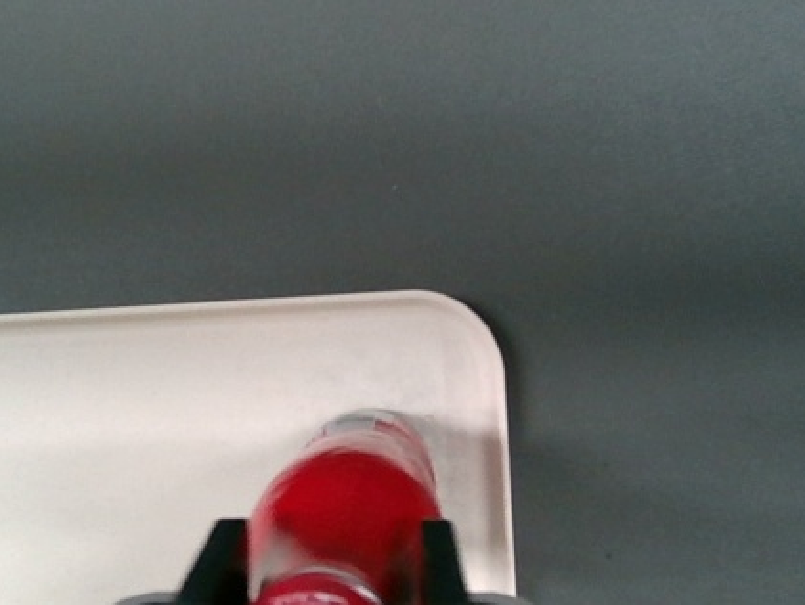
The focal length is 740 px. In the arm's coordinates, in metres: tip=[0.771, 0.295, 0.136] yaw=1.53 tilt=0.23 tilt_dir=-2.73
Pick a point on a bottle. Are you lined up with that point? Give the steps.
Bottle: pixel (331, 565)
Going straight down, the gripper lands at: (321, 560)
Gap right in the image ≈ 0.006 m
Gap up in the image ≈ 0.005 m
Image right, in the arm's axes = (cos(yaw), sin(yaw)) = (cos(1.53), sin(1.53)) = (0.041, 0.999)
Image up, in the arm's axes = (-sin(yaw), cos(yaw)) = (-0.999, 0.041)
Move = gap right × image right + gap up × image up = 0.006 × (0.041, 0.999) + 0.005 × (-0.999, 0.041) = (-0.005, 0.006) m
New position = tip + move = (0.771, 0.295) + (-0.005, 0.006) = (0.766, 0.301) m
Length of the move = √((-0.005)² + 0.006²) = 0.008 m
Lined up (within 0.02 m)? 0.008 < 0.02, so yes
